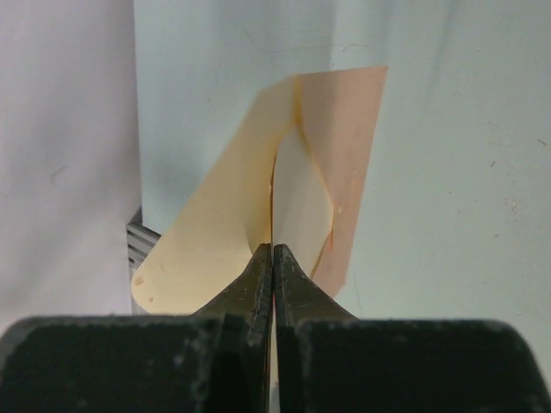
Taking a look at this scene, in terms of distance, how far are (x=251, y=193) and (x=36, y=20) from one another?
543 millimetres

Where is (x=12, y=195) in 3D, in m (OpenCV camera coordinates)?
(-0.388, -0.016, 0.540)

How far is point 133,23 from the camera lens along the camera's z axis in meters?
0.614

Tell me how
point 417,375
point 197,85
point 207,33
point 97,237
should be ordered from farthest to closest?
point 97,237 > point 197,85 > point 207,33 > point 417,375

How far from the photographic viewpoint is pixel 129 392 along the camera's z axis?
0.030 m

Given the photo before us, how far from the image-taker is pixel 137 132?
2.209 feet

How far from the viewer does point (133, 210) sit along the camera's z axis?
70.9 centimetres

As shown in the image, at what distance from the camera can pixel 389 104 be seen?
1.159 feet

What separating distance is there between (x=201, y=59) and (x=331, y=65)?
0.657 feet

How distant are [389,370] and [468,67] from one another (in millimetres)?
338

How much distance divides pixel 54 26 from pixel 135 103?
0.165 m

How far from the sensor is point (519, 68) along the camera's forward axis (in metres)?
0.285

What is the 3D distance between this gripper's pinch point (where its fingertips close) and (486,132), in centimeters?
25.1

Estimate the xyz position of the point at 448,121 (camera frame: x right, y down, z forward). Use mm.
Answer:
(151, -74, 324)

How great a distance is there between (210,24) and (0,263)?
1.530ft

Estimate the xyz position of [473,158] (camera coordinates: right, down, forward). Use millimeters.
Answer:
(170, -41, 319)

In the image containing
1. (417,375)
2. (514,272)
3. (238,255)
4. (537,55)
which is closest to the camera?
(417,375)

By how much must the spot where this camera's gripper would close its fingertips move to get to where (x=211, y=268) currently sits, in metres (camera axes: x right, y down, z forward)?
(-0.025, 0.008, 0.003)

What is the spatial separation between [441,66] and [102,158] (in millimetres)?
544

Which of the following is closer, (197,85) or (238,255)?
(238,255)

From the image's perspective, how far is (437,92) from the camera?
1.065ft

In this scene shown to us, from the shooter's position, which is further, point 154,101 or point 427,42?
point 154,101

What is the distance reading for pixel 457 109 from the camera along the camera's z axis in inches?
12.52

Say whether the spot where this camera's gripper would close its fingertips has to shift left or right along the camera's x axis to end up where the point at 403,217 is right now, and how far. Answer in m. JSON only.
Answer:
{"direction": "right", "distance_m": 0.128}

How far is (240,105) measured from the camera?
1.547 ft

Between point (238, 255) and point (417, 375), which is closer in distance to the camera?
point (417, 375)

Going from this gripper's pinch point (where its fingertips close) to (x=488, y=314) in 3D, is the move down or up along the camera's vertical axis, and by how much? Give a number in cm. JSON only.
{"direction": "down", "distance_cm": 8.2}
